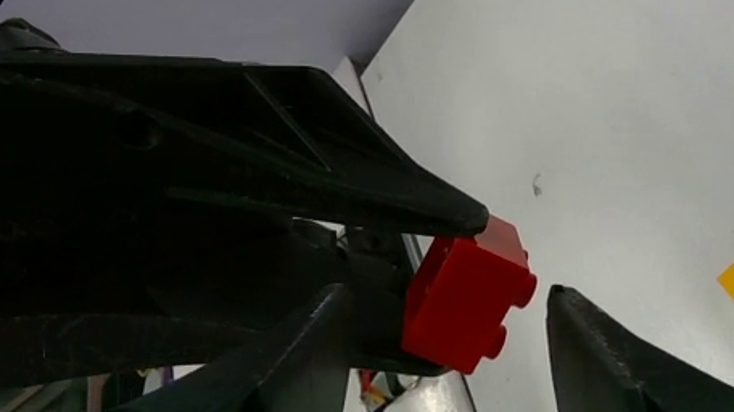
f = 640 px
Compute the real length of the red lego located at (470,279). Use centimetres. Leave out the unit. 4.0
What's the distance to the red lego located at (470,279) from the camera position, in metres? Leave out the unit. 0.147
